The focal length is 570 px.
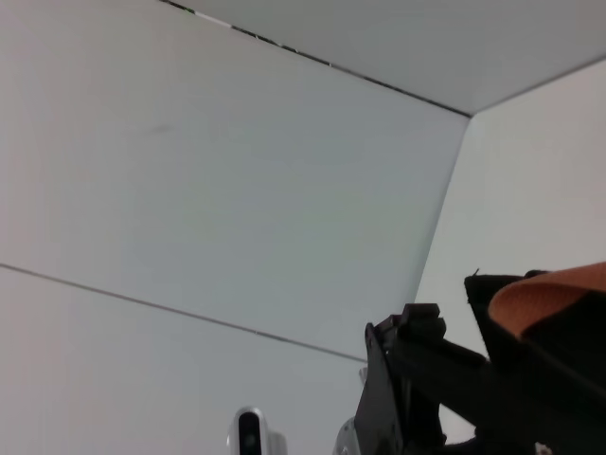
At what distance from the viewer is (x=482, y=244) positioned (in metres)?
0.708

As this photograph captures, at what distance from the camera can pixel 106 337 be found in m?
0.784

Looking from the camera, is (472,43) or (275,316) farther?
(275,316)

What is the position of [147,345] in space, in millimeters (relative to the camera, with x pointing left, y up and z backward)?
(224, -161, -794)

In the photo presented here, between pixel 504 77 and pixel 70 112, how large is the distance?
561 mm

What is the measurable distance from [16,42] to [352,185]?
19.33 inches

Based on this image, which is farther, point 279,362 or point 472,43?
point 279,362

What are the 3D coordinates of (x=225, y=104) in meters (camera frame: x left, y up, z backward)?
(0.118, 0.175, -0.811)

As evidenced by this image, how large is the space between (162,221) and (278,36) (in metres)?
0.302

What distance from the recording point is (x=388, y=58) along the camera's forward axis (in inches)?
29.75

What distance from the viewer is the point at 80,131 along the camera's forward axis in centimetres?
77.5

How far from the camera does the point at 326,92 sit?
2.743 ft

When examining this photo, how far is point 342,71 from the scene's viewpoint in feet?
2.748

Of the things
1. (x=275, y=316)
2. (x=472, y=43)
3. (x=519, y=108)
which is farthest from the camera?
(x=275, y=316)

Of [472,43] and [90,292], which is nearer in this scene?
[472,43]

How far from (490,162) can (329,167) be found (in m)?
0.223

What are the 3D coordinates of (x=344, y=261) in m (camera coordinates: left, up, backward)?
(-0.051, -0.048, -0.847)

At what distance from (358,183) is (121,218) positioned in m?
0.339

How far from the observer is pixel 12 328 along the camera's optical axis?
0.760m

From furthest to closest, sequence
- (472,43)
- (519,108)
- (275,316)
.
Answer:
(275,316) > (519,108) > (472,43)

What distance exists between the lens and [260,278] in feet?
2.705

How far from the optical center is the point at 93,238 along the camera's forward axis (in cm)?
78.0

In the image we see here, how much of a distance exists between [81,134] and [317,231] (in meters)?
0.349
